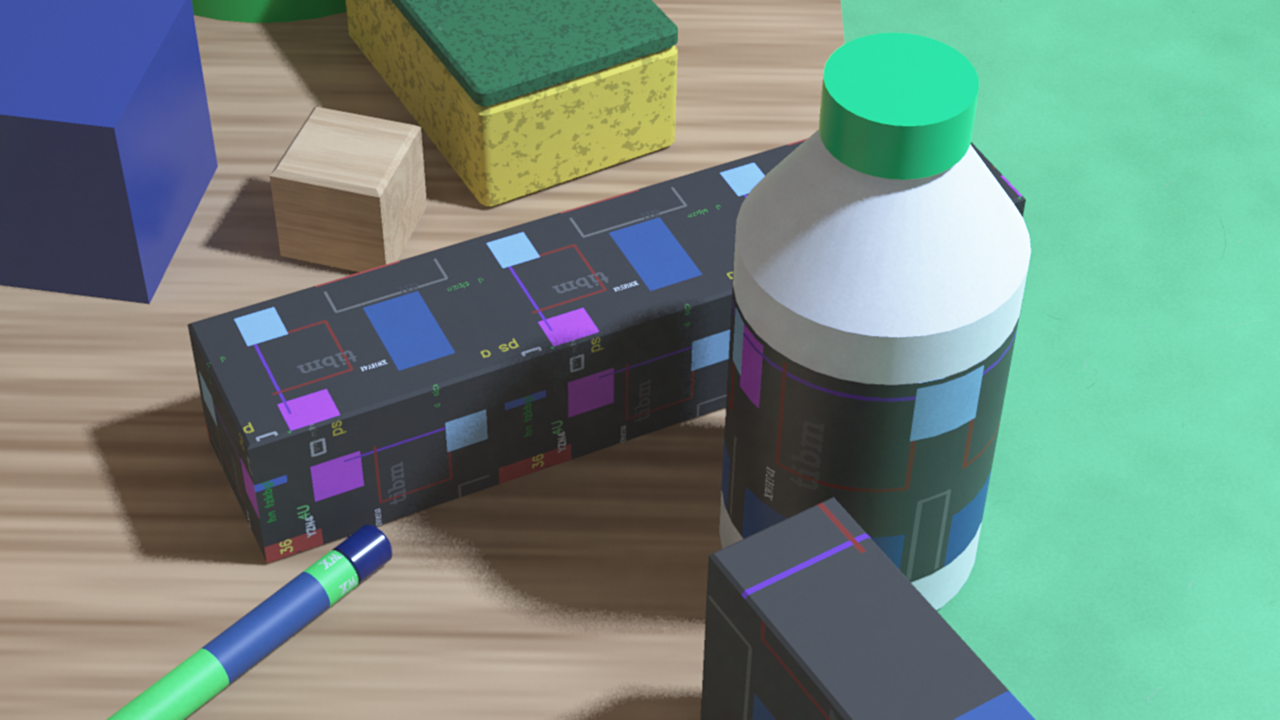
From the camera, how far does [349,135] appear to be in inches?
22.17

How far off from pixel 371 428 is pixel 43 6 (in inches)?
6.29

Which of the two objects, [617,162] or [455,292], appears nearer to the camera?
[455,292]

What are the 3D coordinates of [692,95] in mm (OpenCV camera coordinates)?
(15, -77, 627)

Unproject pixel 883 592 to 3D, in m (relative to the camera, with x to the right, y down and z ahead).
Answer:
(0.046, 0.044, 0.409)

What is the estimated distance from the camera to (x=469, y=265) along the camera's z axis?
0.513 metres

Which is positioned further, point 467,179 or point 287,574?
point 467,179

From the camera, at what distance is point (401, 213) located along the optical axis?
567 millimetres

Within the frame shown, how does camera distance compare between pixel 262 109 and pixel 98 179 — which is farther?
pixel 262 109

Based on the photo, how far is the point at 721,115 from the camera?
2.035 feet

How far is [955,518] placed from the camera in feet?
1.537

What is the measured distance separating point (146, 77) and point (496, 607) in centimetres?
16.3

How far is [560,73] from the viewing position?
0.569 m

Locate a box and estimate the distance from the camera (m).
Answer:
[478,358], 0.490 m

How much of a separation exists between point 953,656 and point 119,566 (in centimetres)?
20.3

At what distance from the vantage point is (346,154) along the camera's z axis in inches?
21.94

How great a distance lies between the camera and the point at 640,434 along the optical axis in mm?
526

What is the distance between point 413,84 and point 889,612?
26.0cm
